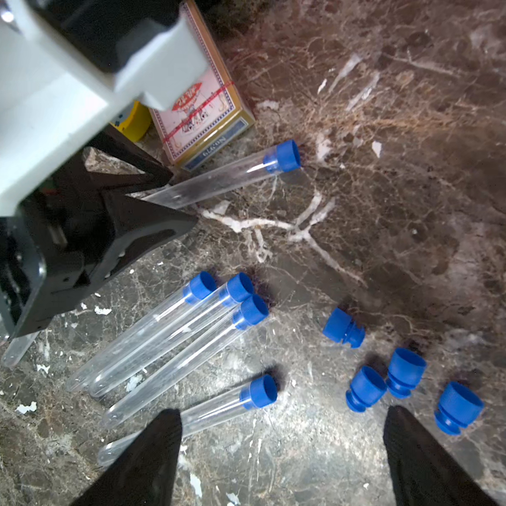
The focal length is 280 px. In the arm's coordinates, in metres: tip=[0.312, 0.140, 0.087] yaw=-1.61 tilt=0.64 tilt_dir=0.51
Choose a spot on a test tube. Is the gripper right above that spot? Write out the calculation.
Test tube: at (246, 315)
Spot straight below the gripper: (327, 363)
Error right in the image: about -0.045 m
Error up in the image: about 0.026 m
Image right, in the arm's axes = (cos(yaw), sin(yaw)) = (cos(-1.61), sin(-1.61)) = (-0.039, -0.999)
Image up, in the arm's axes = (-sin(yaw), cos(yaw)) = (0.999, -0.039)
Move = error right * image right + error up * image up = -0.045 * (-0.039, -0.999) + 0.026 * (0.999, -0.039) = (0.028, 0.044) m
Target = tip + move = (0.312, 0.140) + (0.028, 0.044) = (0.340, 0.184) m
Distance to move = sqrt(0.028^2 + 0.044^2) = 0.052 m
Lined up (within 0.02 m)? 0.052 >= 0.02, so no
